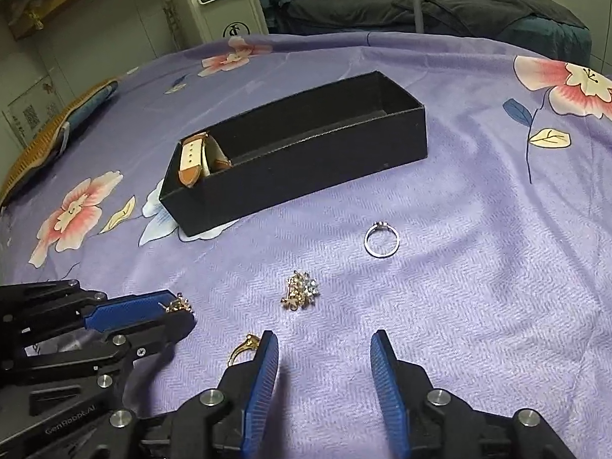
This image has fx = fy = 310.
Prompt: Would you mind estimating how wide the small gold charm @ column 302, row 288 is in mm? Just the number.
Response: 16

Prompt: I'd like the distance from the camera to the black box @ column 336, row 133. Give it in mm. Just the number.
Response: 189

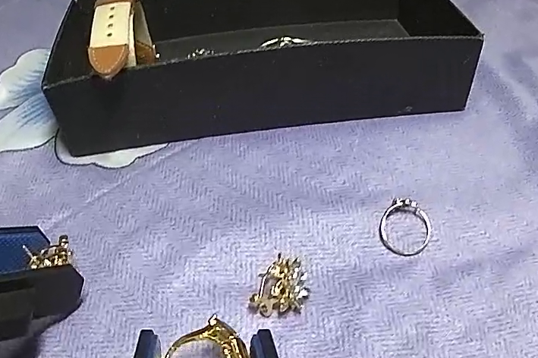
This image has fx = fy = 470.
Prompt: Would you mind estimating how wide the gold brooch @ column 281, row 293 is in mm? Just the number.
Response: 17

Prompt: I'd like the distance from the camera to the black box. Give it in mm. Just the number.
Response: 173

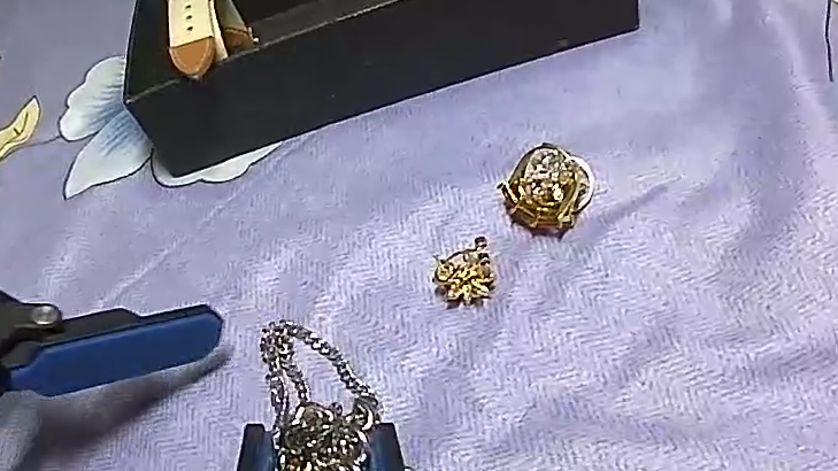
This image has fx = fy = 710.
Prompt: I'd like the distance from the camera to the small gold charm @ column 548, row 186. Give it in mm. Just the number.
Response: 199

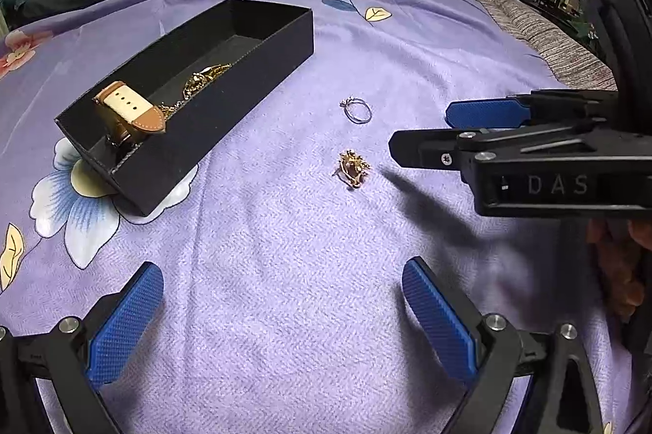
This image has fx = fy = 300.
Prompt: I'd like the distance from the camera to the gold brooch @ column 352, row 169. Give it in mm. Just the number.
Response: 163

